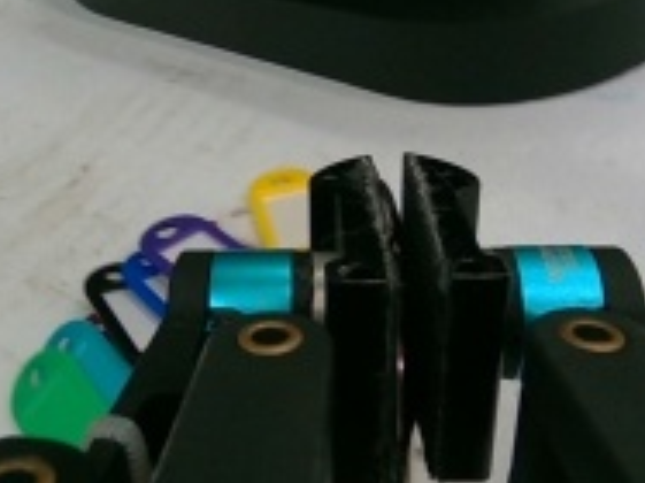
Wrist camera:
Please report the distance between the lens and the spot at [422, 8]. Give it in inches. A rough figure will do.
11 in.
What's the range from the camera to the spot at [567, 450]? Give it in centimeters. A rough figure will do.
7 cm.
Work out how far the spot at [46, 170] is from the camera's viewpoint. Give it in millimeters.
259 mm.
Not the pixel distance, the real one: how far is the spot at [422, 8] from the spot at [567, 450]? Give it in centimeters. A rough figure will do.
24 cm.
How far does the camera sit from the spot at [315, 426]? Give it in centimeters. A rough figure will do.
6 cm.
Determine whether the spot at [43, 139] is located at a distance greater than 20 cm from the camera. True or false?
True.
